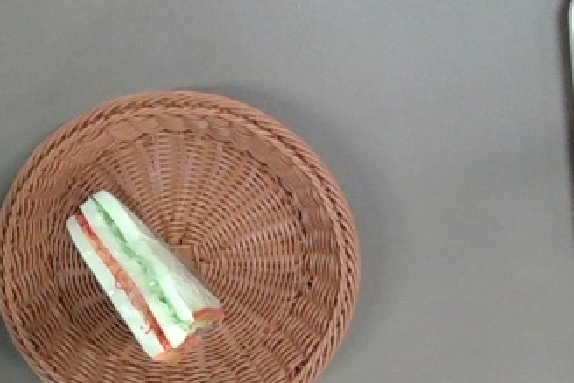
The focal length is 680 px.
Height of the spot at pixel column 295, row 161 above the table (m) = 0.052
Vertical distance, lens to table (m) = 0.566
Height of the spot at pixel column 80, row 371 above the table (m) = 0.032
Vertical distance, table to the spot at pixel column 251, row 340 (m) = 0.015
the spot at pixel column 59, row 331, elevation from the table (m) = 0.025
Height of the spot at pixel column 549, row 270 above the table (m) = 0.000
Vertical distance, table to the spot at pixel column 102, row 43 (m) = 0.000
